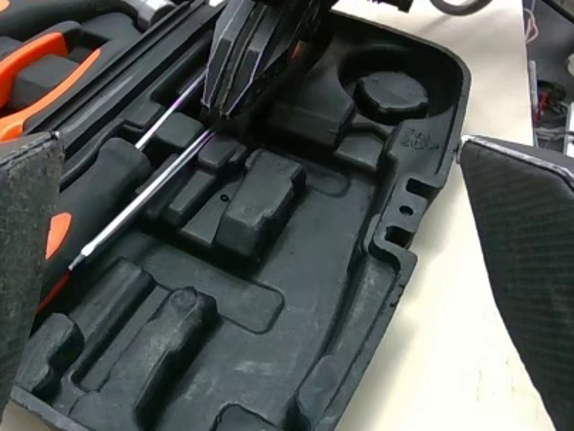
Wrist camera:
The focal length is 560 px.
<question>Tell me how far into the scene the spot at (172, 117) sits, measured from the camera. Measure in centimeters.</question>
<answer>24.1 cm</answer>
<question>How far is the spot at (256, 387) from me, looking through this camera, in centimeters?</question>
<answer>19.1 cm</answer>
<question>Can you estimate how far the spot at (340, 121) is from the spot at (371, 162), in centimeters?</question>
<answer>2.4 cm</answer>
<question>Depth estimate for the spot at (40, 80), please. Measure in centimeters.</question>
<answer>24.1 cm</answer>
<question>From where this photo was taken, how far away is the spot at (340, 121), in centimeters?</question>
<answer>25.7 cm</answer>
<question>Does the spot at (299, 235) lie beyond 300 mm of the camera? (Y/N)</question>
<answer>N</answer>
